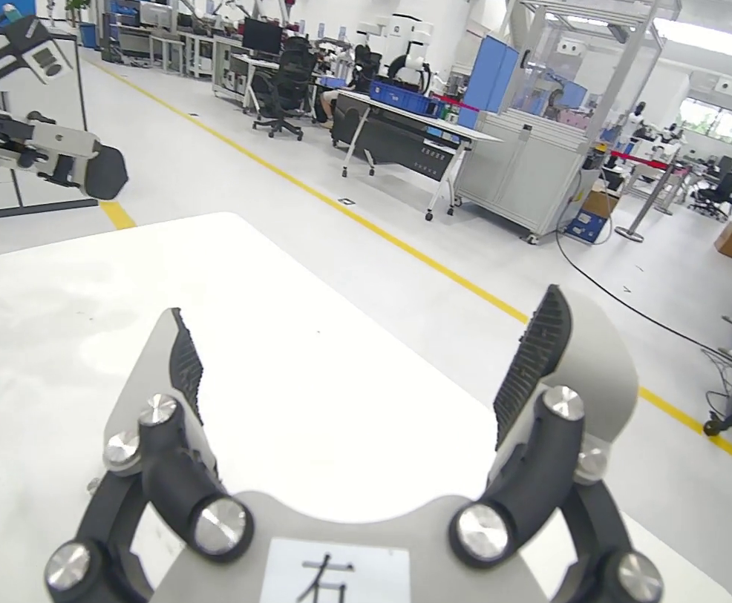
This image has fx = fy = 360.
(1) I want to know how far the spot at (x=707, y=96) is from the camera. In m, please. Reply in plain English.
Solution: The spot at (x=707, y=96) lies at roughly 4.97 m from the camera.
(2) Is the spot at (x=710, y=262) at a shallower depth than the spot at (x=348, y=420)?
Solution: no
(3) Could you estimate how far the spot at (x=646, y=304) is from the camera? In m, please. Reply in plain English.
Solution: The spot at (x=646, y=304) has a depth from the camera of 2.62 m.
